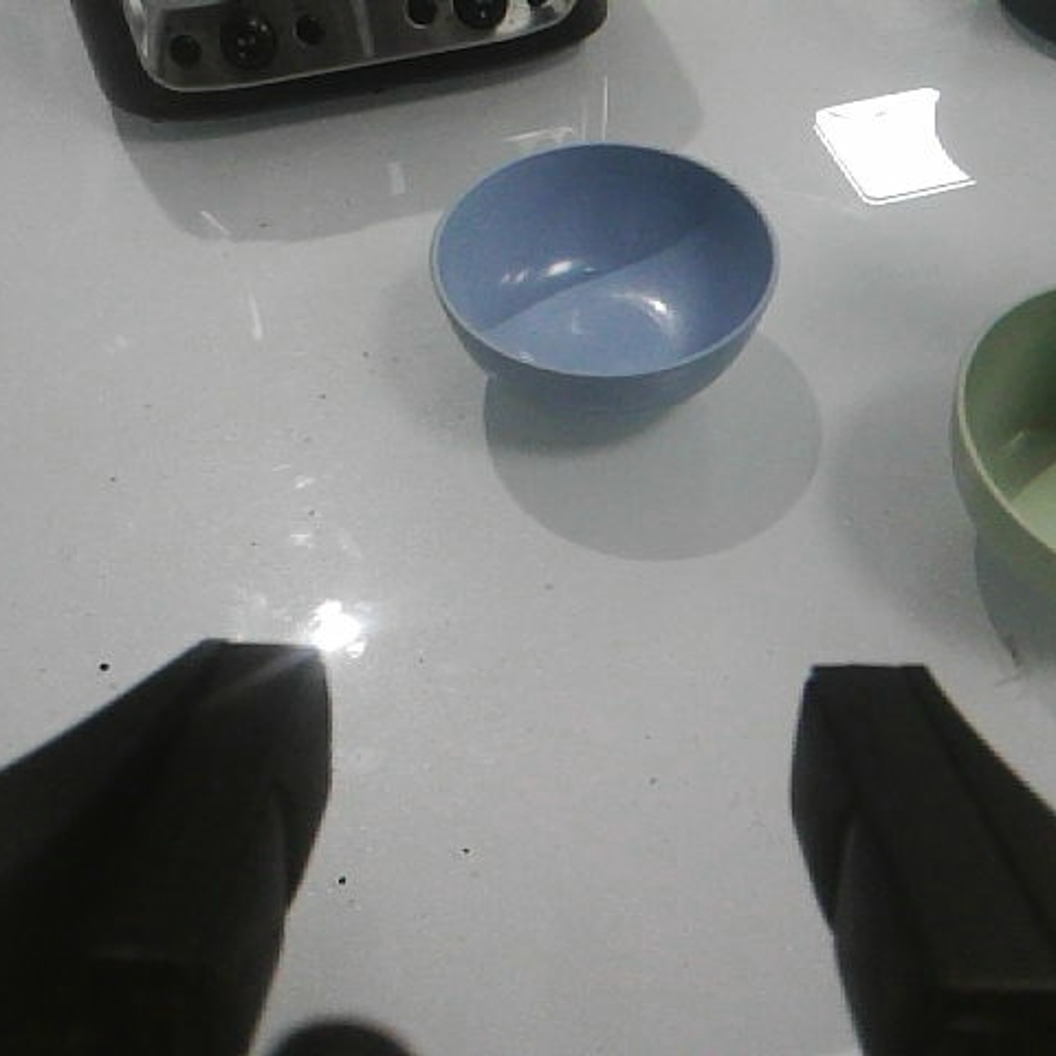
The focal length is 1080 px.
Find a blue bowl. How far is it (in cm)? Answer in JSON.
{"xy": [603, 273], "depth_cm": 48.1}
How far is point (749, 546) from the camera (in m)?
0.401
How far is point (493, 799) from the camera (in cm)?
34.5
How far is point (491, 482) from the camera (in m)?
0.422
